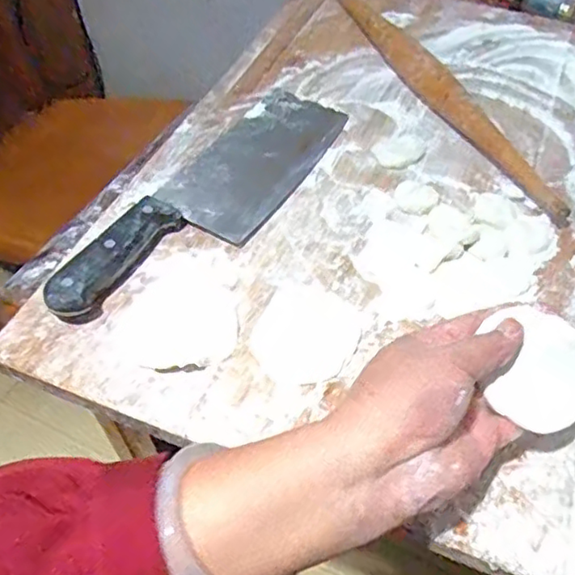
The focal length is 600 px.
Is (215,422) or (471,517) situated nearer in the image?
(471,517)

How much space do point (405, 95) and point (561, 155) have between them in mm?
158

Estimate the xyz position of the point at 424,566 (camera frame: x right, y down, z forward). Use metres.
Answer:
(0.245, 0.500, 1.063)

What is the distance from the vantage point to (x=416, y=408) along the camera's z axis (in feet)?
0.851

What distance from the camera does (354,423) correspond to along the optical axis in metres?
0.266

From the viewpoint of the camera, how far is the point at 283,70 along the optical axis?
24.38 inches

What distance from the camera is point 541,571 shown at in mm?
311

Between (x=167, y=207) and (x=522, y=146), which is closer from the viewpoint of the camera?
(x=167, y=207)

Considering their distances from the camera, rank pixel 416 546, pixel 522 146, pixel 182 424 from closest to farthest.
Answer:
1. pixel 182 424
2. pixel 522 146
3. pixel 416 546

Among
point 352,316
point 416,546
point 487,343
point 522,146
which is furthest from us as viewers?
point 416,546

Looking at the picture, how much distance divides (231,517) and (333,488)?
45mm

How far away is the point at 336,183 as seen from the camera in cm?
50.8

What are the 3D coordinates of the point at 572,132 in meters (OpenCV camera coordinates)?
(0.262, -0.143, 0.551)

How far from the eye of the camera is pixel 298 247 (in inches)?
18.16

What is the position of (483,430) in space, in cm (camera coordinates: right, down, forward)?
(10.2, 7.4, 30.9)

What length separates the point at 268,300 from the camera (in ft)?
1.406

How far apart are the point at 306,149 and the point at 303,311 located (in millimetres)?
182

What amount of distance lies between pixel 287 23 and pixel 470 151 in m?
0.287

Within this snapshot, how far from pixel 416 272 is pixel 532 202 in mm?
131

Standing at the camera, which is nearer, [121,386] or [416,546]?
[121,386]

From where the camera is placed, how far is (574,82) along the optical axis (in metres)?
0.600

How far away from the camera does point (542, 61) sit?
0.626 meters
